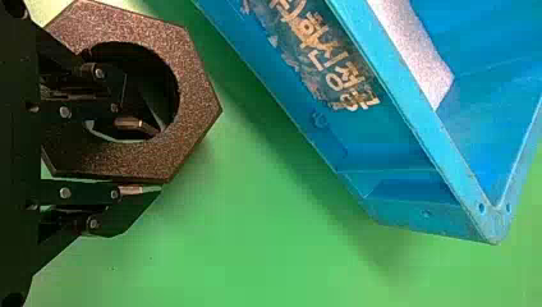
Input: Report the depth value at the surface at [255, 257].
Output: 211 mm
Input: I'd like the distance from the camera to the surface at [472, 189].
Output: 169 mm
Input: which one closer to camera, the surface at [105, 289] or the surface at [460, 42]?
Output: the surface at [105, 289]
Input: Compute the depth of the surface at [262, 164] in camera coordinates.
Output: 221 mm
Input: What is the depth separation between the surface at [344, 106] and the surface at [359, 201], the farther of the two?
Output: 50 mm
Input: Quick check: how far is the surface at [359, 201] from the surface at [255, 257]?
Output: 106 mm
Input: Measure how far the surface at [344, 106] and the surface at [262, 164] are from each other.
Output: 76 mm
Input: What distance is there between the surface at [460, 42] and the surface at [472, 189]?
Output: 217 mm
